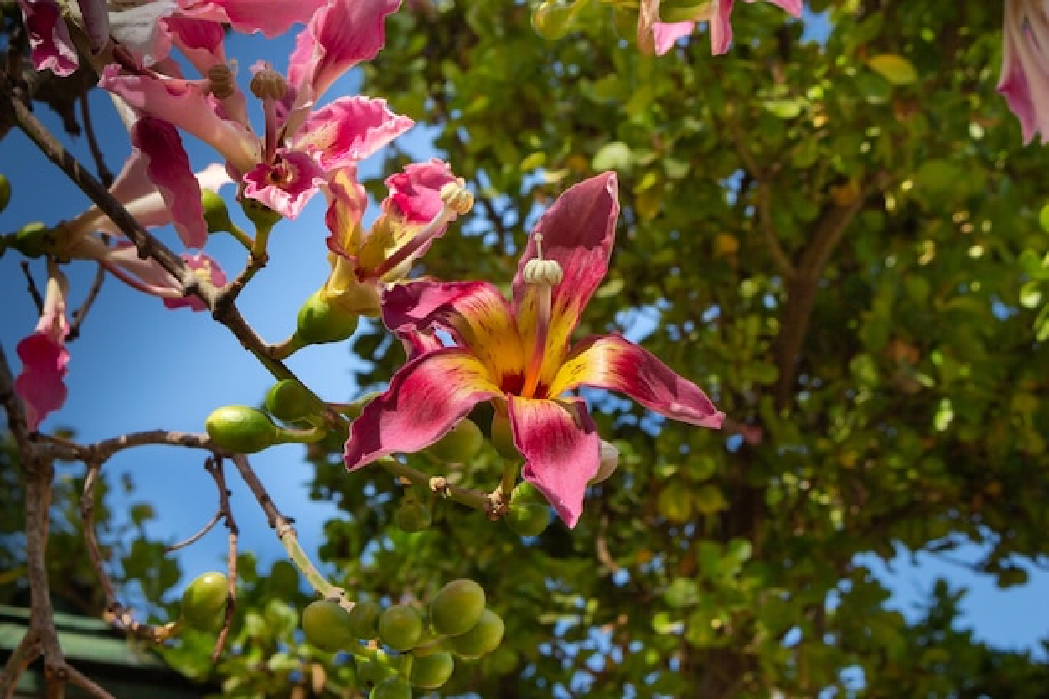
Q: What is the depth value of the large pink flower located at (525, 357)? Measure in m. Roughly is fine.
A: 0.60 meters.
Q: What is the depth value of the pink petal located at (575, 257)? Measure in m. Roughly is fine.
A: 0.61 meters.
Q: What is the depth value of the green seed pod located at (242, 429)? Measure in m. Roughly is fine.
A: 0.61 meters.
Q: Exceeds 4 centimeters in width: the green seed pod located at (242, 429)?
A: No.
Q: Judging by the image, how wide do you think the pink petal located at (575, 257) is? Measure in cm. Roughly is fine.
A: 3 centimeters.
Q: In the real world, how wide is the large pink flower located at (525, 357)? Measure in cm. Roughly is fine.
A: 10 centimeters.
